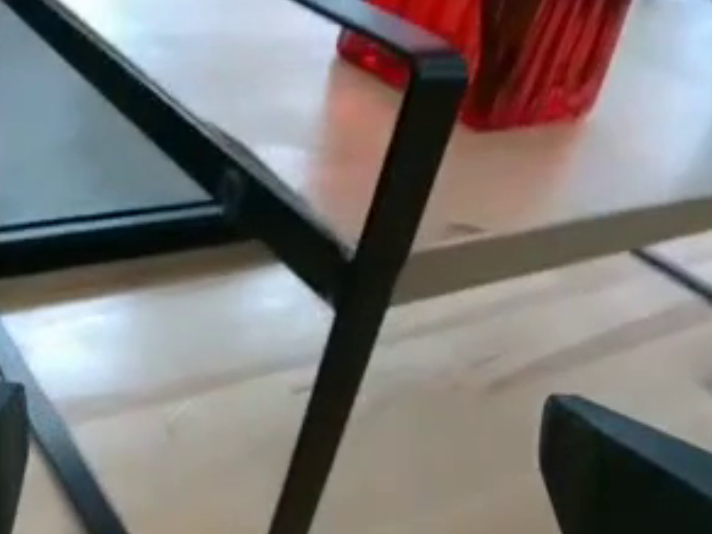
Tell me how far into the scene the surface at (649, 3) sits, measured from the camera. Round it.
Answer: Roughly 17 inches from the viewpoint.
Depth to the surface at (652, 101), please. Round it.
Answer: I'd estimate 10 inches.
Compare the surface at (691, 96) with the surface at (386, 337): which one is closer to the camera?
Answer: It looks like the surface at (691, 96) is nearer.
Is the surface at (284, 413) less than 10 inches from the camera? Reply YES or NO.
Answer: NO.
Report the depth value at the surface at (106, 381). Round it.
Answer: It's 12 inches away.
